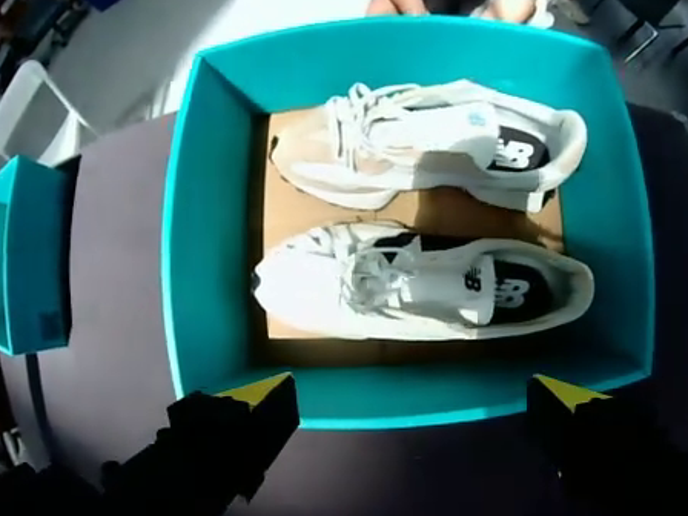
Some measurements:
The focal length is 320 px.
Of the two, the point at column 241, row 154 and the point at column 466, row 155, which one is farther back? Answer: The point at column 241, row 154
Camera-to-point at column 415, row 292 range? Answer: 22.6 centimeters
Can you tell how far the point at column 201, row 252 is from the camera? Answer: 26.0 centimeters
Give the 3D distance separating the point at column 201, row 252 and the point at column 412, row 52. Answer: 25.2 centimeters
